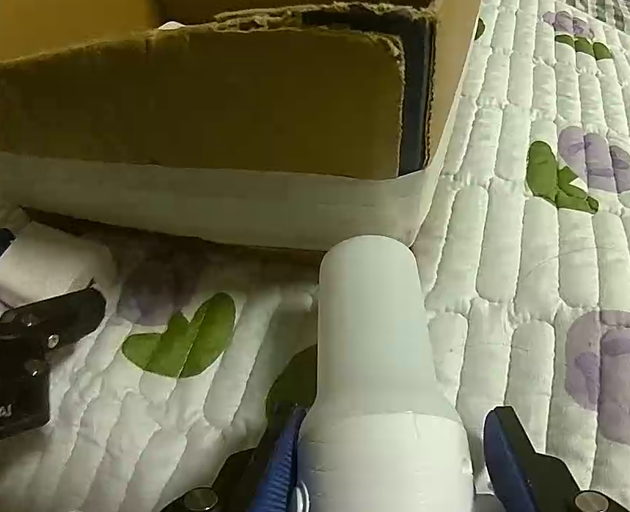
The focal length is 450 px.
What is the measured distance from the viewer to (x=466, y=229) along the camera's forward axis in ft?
0.544

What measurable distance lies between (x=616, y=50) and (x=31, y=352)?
0.373 m

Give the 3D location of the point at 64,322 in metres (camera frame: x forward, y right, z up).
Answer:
(0.148, -0.094, -0.022)

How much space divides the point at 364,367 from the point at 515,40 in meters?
0.250

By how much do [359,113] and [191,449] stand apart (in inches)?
4.46

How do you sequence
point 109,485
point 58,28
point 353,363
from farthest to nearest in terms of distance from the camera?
1. point 58,28
2. point 109,485
3. point 353,363

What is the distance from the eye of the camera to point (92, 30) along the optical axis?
225 mm

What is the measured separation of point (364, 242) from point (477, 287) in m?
0.045

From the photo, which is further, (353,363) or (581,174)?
(581,174)

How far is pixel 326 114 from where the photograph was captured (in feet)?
0.340

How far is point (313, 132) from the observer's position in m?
0.110

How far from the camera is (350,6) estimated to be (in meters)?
0.080

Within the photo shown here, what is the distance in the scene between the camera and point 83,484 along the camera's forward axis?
0.423ft

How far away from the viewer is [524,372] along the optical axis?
0.401 ft

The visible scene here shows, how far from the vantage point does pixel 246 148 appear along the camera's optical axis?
0.392ft

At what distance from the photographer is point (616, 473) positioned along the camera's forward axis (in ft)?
0.302

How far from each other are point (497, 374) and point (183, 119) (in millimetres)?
116

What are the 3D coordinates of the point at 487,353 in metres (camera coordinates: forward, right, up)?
(0.131, 0.053, -0.030)

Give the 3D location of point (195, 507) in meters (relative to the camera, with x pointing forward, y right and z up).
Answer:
(0.074, -0.025, -0.046)

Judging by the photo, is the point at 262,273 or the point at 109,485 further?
the point at 262,273

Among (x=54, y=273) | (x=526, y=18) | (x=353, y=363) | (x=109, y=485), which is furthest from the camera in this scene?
(x=526, y=18)

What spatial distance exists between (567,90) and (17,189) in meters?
0.289

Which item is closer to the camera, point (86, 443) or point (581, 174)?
point (86, 443)
